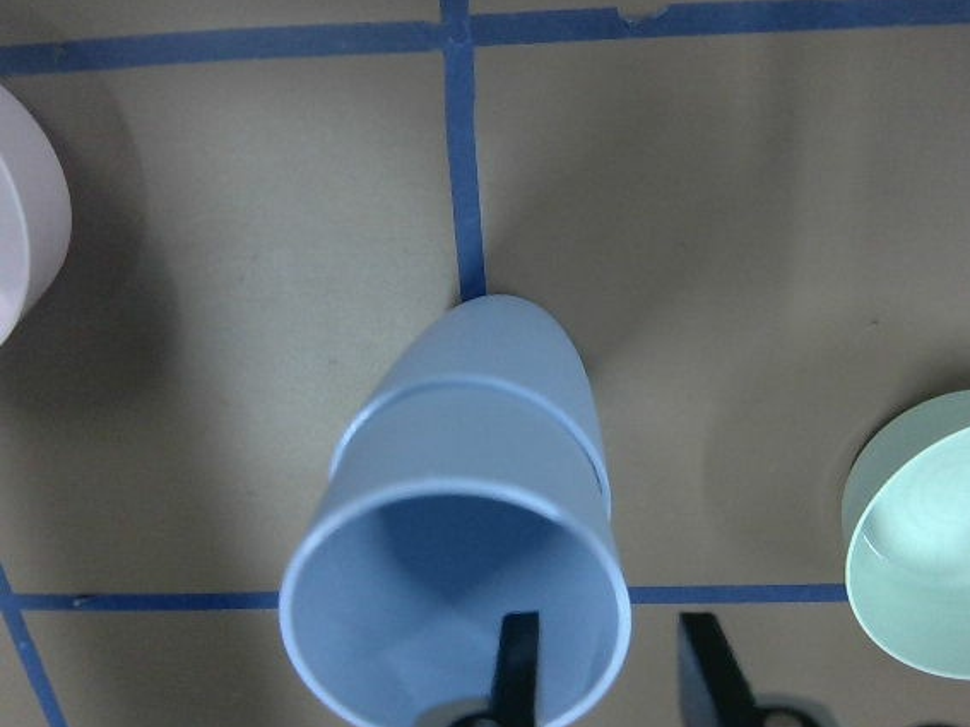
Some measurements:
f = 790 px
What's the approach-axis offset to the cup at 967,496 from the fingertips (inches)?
6.6 inches
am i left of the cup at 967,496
Yes
